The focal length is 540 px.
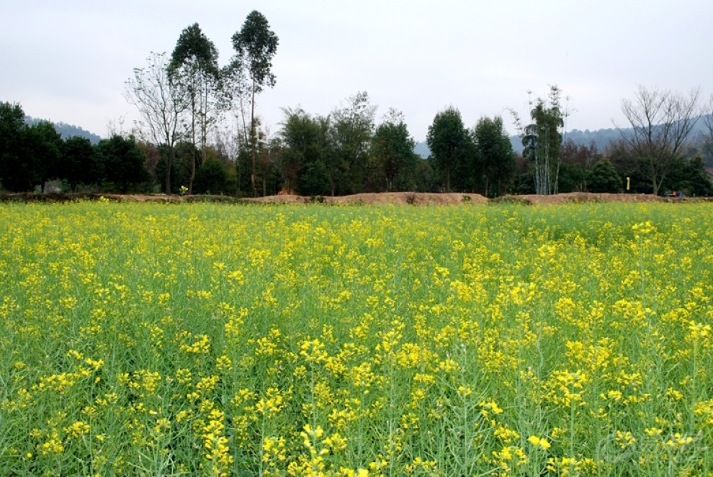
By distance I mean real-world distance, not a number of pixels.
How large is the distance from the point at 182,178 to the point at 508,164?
2755 cm

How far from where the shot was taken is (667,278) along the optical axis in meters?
6.77

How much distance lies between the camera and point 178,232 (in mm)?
10305

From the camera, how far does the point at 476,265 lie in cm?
725

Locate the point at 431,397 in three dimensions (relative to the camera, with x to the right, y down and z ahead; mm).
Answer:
(491, 1049, 3576)

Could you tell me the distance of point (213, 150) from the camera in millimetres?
51625

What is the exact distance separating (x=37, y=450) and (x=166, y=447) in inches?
27.0

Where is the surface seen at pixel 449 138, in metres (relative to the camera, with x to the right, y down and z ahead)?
(7.83, -8.41, 45.59)

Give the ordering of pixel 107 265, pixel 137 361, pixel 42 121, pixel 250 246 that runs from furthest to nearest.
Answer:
pixel 42 121
pixel 250 246
pixel 107 265
pixel 137 361

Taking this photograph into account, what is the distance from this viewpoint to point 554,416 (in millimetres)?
3365

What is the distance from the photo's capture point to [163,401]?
3123mm

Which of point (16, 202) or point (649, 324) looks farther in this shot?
point (16, 202)

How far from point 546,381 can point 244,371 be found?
6.62ft

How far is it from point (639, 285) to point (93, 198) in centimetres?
2510

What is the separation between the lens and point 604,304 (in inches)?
209

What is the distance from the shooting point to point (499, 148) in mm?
45719

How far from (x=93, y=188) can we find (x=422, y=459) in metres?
45.0

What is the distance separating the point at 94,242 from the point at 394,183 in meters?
40.2

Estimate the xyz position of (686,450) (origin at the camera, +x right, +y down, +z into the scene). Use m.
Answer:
(1.58, 1.01, 2.59)

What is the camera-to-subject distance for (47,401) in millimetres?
3441

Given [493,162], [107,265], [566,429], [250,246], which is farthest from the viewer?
[493,162]

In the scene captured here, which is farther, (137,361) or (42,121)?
(42,121)

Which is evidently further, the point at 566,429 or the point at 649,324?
the point at 649,324
